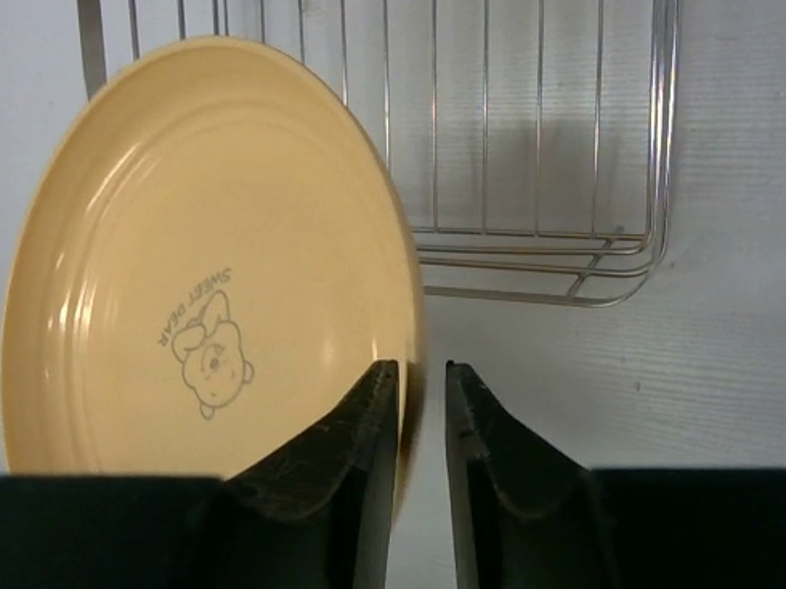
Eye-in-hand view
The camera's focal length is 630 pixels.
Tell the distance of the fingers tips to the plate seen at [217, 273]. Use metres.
Approx. 0.095 m
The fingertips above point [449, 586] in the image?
Yes
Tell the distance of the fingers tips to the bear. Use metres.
Approx. 0.096 m
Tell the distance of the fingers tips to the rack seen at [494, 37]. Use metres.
Approx. 0.251 m
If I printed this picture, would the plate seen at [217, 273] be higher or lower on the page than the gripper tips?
Higher
